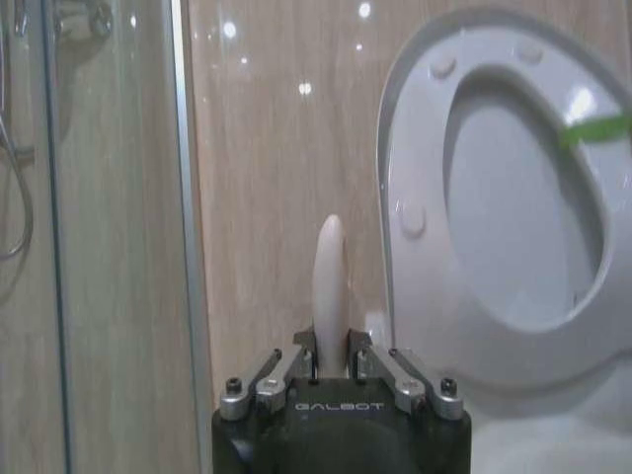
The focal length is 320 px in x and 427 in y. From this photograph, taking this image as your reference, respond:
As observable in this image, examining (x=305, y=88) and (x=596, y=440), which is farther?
(x=305, y=88)

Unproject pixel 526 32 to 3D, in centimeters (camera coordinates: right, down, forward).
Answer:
(33.6, -25.2, 50.7)

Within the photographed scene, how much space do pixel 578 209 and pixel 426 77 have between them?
0.887ft

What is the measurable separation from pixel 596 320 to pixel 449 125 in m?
0.281

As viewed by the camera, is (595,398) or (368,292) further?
(368,292)

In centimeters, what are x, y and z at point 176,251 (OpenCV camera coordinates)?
(-32.0, 1.8, 72.0)

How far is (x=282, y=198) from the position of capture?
788 mm

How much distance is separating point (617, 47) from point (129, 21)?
1158 mm

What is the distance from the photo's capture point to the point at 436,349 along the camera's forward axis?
0.427 metres

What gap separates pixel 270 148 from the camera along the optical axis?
0.796 meters

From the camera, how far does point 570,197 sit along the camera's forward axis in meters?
0.475

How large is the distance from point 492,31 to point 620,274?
322 mm

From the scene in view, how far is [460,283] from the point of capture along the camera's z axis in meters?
0.411

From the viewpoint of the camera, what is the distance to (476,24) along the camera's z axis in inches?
20.46

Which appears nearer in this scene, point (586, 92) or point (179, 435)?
point (586, 92)

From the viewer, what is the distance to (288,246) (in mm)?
781

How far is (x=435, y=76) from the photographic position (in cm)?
49.5
